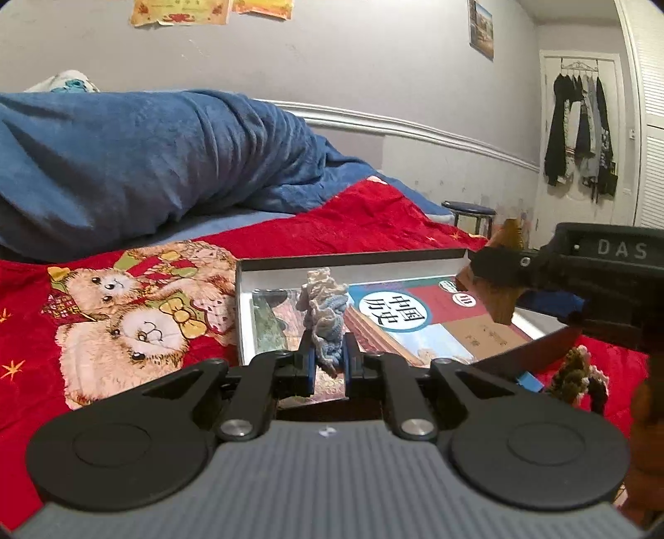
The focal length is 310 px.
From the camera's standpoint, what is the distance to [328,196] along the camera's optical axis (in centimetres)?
77.1

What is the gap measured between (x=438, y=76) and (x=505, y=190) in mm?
1138

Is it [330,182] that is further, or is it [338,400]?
[330,182]

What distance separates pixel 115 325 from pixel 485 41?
8.254 ft

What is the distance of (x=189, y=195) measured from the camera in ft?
1.826

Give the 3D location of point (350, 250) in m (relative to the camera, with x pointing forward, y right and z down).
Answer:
(0.503, 0.035, -0.022)

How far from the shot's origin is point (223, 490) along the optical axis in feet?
0.130

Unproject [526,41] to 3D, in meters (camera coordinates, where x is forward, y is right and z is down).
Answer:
(1.855, 1.831, -2.069)

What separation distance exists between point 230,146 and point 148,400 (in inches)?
23.99

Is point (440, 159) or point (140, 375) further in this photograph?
point (440, 159)

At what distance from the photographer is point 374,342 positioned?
270mm

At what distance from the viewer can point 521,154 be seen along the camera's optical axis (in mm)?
2160

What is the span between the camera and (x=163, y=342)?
238 mm

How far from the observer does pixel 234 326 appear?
0.284 metres

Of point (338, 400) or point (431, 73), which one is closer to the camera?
point (338, 400)

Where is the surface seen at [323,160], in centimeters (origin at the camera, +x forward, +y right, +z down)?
(87.9, -1.6, -30.4)

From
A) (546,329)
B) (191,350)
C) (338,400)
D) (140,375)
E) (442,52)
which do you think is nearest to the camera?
(338,400)

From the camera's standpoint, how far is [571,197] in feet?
7.169

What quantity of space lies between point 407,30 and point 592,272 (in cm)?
175.1

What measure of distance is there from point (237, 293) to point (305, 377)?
0.630ft

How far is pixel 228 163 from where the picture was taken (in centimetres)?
59.9

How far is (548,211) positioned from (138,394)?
327.4 centimetres

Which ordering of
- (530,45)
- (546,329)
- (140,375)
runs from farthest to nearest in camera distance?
(530,45)
(546,329)
(140,375)
